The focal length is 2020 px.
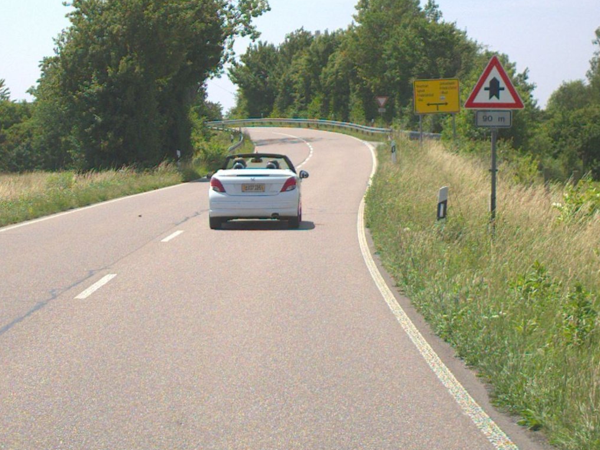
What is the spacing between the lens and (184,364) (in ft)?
48.6

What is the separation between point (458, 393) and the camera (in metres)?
13.4

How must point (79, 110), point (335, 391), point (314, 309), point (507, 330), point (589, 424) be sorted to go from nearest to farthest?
point (589, 424)
point (335, 391)
point (507, 330)
point (314, 309)
point (79, 110)

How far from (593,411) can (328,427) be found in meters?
1.51

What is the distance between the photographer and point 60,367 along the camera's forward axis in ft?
47.8

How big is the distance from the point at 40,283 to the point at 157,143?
2077 inches

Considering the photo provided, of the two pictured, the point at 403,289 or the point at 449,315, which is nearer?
the point at 449,315

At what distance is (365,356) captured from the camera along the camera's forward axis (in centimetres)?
1544

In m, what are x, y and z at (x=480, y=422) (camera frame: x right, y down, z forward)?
(1.06, 1.15, 11.92)

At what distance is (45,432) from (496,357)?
4.38 m

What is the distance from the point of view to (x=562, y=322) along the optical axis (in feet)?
50.3

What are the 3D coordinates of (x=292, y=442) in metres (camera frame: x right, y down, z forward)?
(-0.04, 1.16, 10.91)

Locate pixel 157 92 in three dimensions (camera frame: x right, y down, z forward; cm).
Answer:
(-540, -498, 7627)

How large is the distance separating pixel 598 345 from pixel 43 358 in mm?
4102

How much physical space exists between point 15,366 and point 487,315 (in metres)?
3.84

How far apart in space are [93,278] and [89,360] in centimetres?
895

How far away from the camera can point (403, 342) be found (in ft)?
54.8

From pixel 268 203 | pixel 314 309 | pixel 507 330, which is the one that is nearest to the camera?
pixel 507 330

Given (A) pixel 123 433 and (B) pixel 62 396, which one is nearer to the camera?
(A) pixel 123 433

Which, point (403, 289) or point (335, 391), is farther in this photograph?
point (403, 289)

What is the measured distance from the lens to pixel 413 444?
35.8 feet

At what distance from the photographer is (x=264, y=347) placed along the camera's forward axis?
16.2 meters

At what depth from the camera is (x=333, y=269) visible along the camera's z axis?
25484mm
